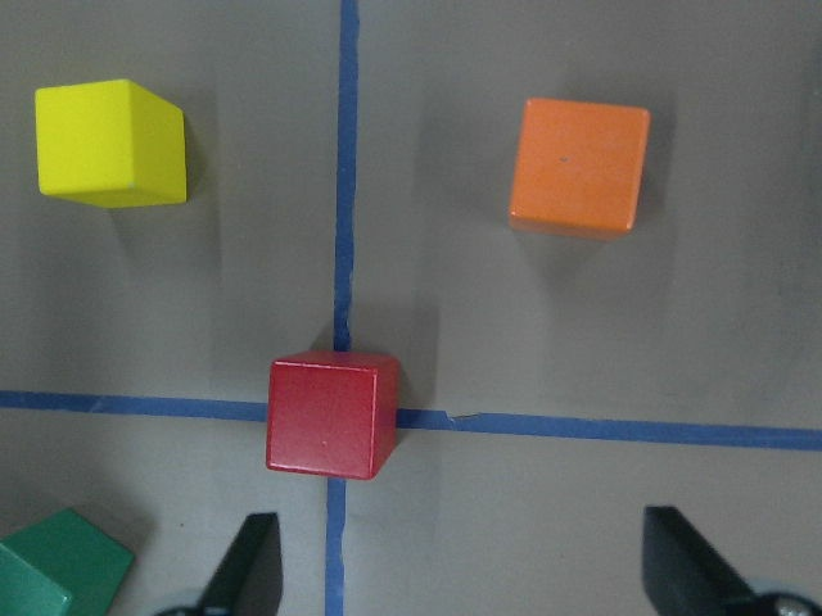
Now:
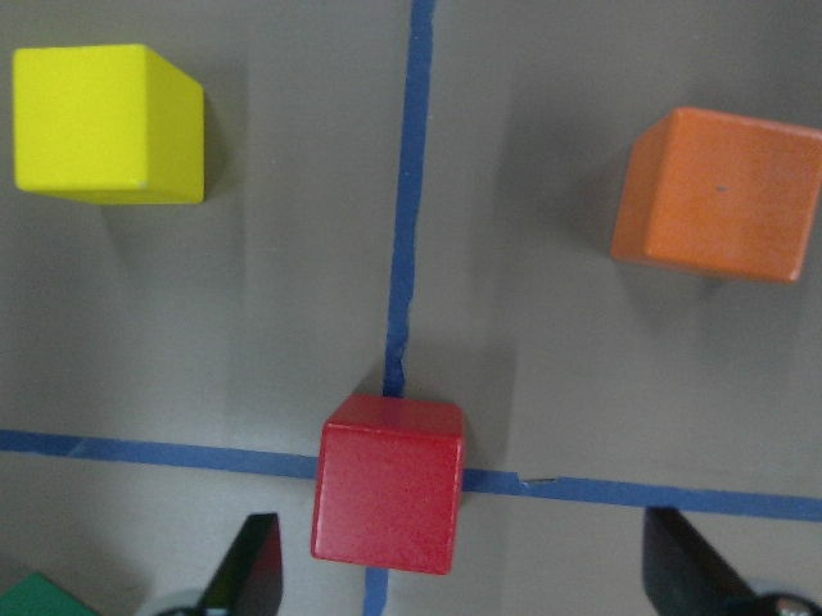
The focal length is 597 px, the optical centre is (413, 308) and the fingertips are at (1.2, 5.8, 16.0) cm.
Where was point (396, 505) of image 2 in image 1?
[332, 425]
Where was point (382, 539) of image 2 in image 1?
[322, 452]
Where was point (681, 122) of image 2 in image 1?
[529, 109]
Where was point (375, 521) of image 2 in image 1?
[316, 438]
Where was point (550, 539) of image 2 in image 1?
[475, 466]
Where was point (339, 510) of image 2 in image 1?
[287, 430]
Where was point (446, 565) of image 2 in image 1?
[371, 471]
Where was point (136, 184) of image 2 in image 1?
[127, 185]
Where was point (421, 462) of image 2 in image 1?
[350, 390]
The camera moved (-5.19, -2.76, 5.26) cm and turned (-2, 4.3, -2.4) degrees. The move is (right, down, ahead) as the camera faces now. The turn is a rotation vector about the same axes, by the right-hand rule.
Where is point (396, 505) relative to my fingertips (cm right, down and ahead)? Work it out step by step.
In image 1: (332, 425)
Lens distortion: small
Without the rotation = (332, 425) rotated by (2, -4.3, 2.4) degrees = (282, 400)
Shift in x = 282 - 396 = -114 px
Pixels from centre = 282 - 413 = -131 px
Depth = (focal length × move right - pixels from centre × move ahead) / shift = (597 × (-5.19) - (-131) × 5.26) / (-114) = (-3098.43 - (-689.06)) / (-114) = -2409.37 / (-114) = 21.1 cm
Right of the camera = (x - centre x) × depth / focal length = (396 - 413) × 21.1 / 597 = -0.6 cm
Down from the camera = (y - centre y) × depth / focal length = (505 - 308) × 21.1 / 597 = 7.0 cm
From the fingertips = (right, down, depth) - fingertips = (-0.6, 7.0, 21.1) - (1.2, 5.8, 16.0) = (-1.8, 1.2, 5.1) cm
If I closed now, would that point be between the fingertips? no
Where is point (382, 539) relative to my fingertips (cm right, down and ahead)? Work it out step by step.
In image 1: (322, 452)
Lens distortion: small
Without the rotation = (322, 452) rotated by (2, -4.3, 2.4) degrees = (271, 427)
Shift in y = 427 - 539 = -112 px
Pixels from centre = 427 - 308 = 119 px
Depth = (focal length × move down - pixels from centre × move ahead) / shift = (597 × (-2.76) - 119 × 5.26) / (-112) = (-1647.72 - 625.94) / (-112) = -2273.66 / (-112) = 20.3 cm
Right of the camera = (x - centre x) × depth / focal length = (382 - 413) × 20.3 / 597 = -1.1 cm
Down from the camera = (y - centre y) × depth / focal length = (539 - 308) × 20.3 / 597 = 7.9 cm
From the fingertips = (right, down, depth) - fingertips = (-1.1, 7.9, 20.3) - (1.2, 5.8, 16.0) = (-2.3, 2.1, 4.3) cm
If I closed now, would that point be between the fingertips? no
